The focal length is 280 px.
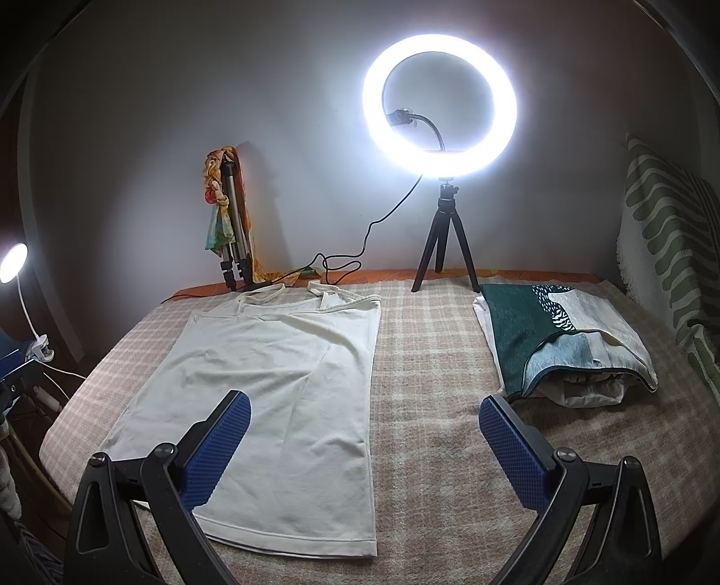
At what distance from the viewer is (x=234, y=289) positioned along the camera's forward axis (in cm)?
61.8

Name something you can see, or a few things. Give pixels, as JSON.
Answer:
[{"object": "lit ring light", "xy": [441, 104]}]

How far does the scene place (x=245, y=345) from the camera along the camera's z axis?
16.10 inches

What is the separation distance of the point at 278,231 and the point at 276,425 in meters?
0.466

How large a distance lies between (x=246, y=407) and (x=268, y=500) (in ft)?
0.542

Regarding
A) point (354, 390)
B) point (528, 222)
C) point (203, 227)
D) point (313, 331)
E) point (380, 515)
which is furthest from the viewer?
point (203, 227)

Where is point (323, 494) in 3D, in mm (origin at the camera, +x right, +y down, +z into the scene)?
(-35, 161, 206)

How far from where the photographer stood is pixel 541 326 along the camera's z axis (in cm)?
30.7

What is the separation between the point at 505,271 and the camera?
59.3cm

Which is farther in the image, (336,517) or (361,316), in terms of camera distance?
(361,316)

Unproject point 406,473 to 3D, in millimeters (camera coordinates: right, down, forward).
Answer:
(39, 145, 219)

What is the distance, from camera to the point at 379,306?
47.8 centimetres

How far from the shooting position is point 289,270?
65.5cm

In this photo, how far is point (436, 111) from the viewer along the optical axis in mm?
409

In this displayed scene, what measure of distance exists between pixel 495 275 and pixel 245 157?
0.625 metres

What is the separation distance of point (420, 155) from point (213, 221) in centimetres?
44.1

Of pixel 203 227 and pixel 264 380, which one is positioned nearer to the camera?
pixel 264 380

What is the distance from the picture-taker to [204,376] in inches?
13.67
